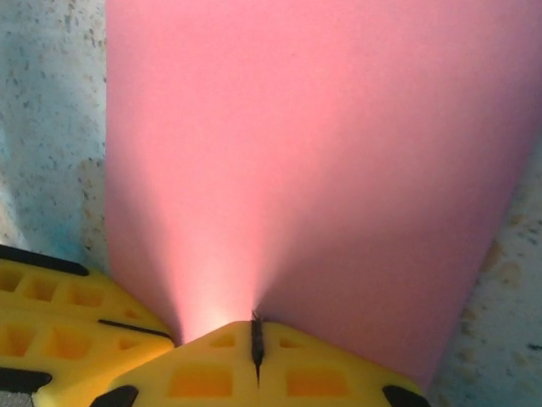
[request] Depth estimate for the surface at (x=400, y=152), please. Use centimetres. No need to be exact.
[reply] 6
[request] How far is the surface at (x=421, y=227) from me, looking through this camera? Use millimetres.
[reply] 65
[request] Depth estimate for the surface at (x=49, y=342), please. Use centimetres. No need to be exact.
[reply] 9
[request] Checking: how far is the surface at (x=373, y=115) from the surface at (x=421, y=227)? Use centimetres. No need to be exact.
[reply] 2
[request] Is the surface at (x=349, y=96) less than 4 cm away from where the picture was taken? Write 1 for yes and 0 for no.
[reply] 0
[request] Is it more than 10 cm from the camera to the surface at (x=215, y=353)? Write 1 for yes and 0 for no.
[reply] 0
